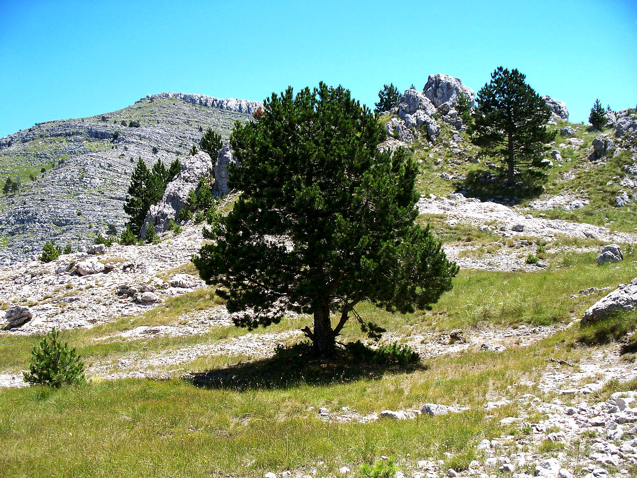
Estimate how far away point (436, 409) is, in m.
10.633
